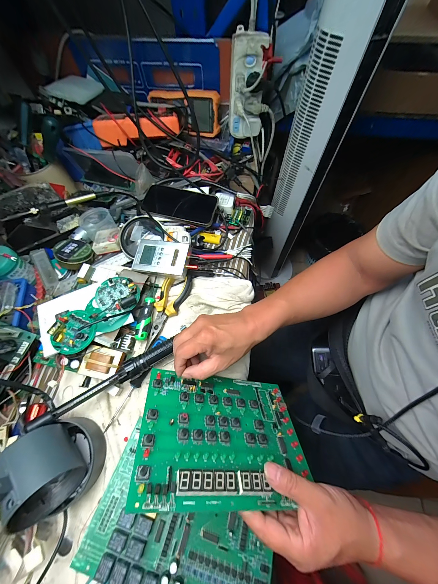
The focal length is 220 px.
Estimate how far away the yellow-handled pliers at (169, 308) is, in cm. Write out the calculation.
Opposite edges: (187, 274), (150, 348)
Physical size parallel to the image plane ≈ 15.3 cm
Size in pixels = sqrt((187 - 150)^2 + (348 - 274)^2) = 83 px
Distance = focal length * physical size / size in pixels = 220 * 15.3 / 83 = 40.6 cm
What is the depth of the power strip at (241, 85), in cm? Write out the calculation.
Opposite edges: (252, 31), (240, 138)
Physical size parallel to the image plane ≈ 25.3 cm
Size in pixels = sqrt((252 - 240)^2 + (138 - 31)^2) = 108 px
Distance = focal length * physical size / size in pixels = 220 * 25.3 / 108 = 51.5 cm
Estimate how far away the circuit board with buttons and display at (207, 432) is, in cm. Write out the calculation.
Opposite edges: (130, 478), (311, 478)
Physical size parallel to the image plane ≈ 23.9 cm
Size in pixels = 311 - 130 = 181 px
Distance = focal length * physical size / size in pixels = 220 * 23.9 / 181 = 29.0 cm
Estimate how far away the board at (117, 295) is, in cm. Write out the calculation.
Opposite edges: (94, 295), (140, 295)
Physical size parallel to the image plane ≈ 8.1 cm
Size in pixels = 140 - 94 = 46 px
Distance = focal length * physical size / size in pixels = 220 * 8.1 / 46 = 38.7 cm
